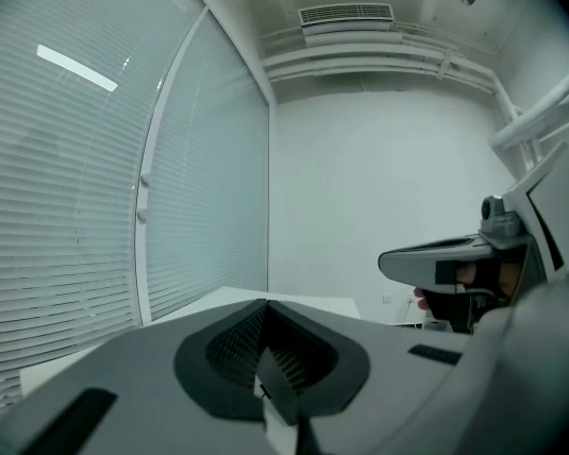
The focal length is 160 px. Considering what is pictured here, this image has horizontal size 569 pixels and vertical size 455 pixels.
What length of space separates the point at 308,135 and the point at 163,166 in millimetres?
1567

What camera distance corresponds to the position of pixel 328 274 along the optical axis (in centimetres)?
146.7

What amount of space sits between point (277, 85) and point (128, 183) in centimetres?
229.7

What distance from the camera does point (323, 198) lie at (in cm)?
151.8

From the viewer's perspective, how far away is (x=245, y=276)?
1012 millimetres

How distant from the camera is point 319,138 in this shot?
157.3 centimetres

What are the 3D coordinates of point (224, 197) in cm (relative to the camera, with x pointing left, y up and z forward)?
(31.3, 16.1, 79.9)

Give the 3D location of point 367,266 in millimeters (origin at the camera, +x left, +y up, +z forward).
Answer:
(-771, -358, 1404)

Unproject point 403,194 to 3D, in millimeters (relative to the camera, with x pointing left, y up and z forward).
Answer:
(-1141, 311, 1353)

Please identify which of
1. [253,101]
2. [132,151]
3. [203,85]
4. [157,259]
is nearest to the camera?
[132,151]

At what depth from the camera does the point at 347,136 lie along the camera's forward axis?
150.8 centimetres

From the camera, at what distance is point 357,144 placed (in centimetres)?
147.8

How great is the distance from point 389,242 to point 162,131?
175.6 centimetres

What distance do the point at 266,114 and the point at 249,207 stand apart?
3.467ft

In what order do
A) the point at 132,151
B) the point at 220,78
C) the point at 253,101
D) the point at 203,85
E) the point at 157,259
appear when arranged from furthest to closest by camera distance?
the point at 253,101 > the point at 220,78 > the point at 203,85 > the point at 157,259 > the point at 132,151

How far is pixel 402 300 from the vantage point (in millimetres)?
1319

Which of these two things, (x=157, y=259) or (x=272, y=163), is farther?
(x=272, y=163)

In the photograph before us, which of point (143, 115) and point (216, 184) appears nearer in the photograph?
point (143, 115)

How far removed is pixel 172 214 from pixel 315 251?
125.5 cm

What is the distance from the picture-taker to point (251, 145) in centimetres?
109.7

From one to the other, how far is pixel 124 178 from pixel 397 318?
2.127m

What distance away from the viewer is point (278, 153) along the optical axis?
65.22 inches

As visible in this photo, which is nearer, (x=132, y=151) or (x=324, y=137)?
(x=132, y=151)
